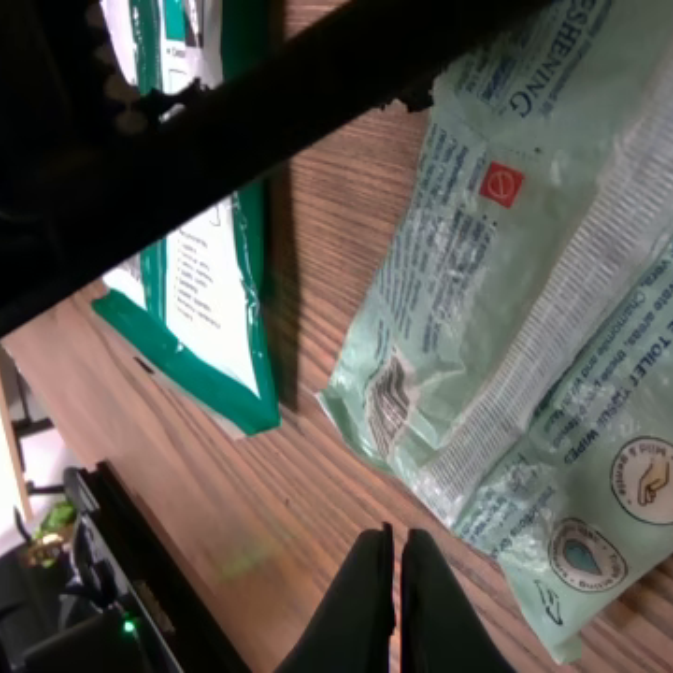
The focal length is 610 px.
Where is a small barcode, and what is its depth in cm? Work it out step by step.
Position in the image: (387, 410)
Endpoints: (388, 359), (388, 457)
Apparent span = 457 - 359 = 98 px
Actual span ≈ 2.1 cm
Distance from the camera = focal length × actual span / apparent span = 610 × 2.1 / 98 = 13.1 cm
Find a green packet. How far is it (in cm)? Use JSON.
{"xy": [180, 305], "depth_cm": 22.2}
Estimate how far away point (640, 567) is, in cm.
8.7
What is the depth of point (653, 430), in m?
0.079
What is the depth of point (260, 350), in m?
0.191
